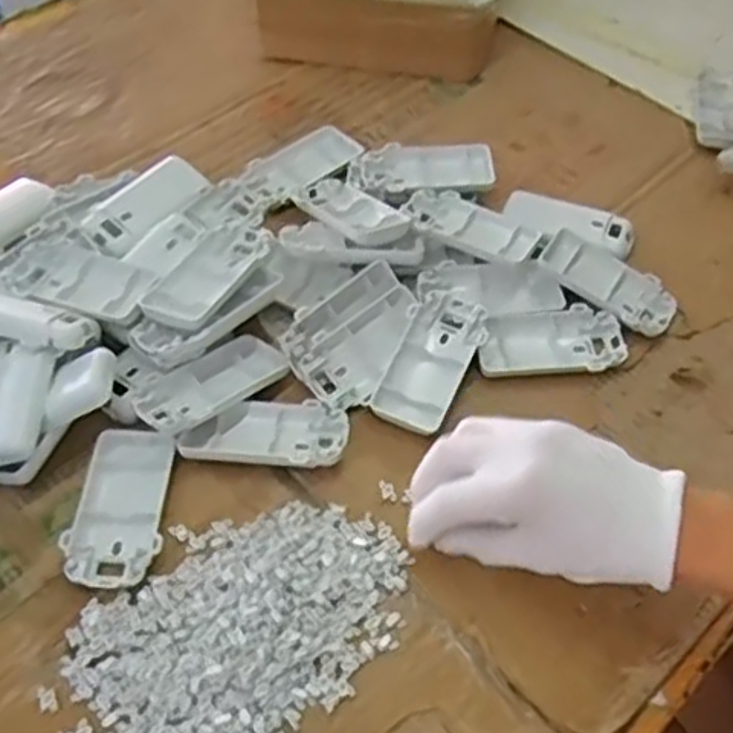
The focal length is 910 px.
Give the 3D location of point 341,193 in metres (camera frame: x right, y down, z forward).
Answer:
(-0.018, -0.124, 0.656)

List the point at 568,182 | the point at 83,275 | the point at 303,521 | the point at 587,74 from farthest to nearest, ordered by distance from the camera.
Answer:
the point at 587,74 > the point at 568,182 > the point at 83,275 > the point at 303,521

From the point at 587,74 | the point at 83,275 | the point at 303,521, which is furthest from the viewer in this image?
the point at 587,74

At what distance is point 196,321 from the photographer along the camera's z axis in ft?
1.774

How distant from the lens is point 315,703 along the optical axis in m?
0.453

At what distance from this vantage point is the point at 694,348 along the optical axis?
59.2 centimetres

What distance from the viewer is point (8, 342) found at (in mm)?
526

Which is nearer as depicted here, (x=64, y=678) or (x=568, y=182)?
(x=64, y=678)

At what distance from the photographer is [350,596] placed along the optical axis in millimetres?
481

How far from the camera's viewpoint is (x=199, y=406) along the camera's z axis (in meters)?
0.541

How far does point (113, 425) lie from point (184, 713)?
0.176 metres

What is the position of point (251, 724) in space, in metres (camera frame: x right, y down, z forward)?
(-0.056, 0.175, 0.447)

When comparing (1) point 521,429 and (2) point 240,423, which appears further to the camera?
(2) point 240,423

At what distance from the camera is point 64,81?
0.758 metres

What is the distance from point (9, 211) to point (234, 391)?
0.719ft

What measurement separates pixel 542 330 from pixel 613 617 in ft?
0.629

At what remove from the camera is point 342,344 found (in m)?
0.578

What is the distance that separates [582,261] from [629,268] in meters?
0.034

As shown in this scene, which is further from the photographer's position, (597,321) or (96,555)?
(597,321)

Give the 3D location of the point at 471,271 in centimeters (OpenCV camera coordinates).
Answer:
(7.0, -6.4, 61.2)

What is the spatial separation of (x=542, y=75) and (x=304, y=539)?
463mm

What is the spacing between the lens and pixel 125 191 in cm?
62.2

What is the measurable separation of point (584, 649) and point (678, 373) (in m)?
0.202
